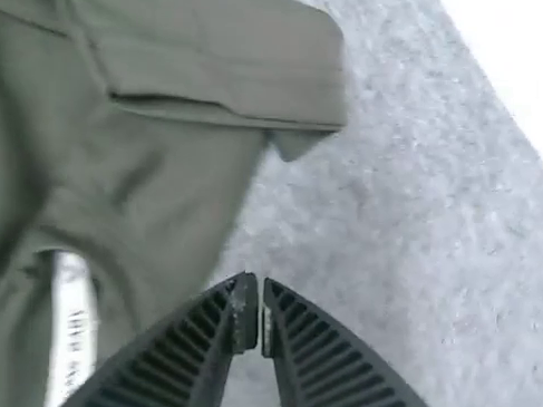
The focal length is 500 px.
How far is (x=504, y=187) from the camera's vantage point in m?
0.241

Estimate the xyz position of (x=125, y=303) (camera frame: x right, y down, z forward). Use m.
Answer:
(-0.044, 0.030, 0.153)

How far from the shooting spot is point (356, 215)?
201 mm

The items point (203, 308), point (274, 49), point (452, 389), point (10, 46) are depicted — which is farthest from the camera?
point (452, 389)

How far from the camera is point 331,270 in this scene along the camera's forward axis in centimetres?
19.5

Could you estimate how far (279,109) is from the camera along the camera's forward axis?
0.174 m

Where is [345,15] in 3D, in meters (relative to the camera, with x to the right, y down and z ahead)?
(0.030, -0.076, 0.202)

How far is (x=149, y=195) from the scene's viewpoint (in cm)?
15.8

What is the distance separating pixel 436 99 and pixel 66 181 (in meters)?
0.157

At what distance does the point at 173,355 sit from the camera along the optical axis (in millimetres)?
102

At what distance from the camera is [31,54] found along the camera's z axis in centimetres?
15.1

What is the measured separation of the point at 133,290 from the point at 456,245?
0.144m

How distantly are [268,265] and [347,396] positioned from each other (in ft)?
0.309

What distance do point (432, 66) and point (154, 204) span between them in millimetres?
140

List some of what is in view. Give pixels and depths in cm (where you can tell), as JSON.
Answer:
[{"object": "white tag", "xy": [69, 339]}, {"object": "shirt", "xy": [203, 71], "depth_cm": 16.1}]

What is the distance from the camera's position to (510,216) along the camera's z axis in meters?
0.242

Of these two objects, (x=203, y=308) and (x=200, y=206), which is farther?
(x=200, y=206)

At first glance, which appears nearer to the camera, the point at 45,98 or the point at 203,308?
the point at 203,308
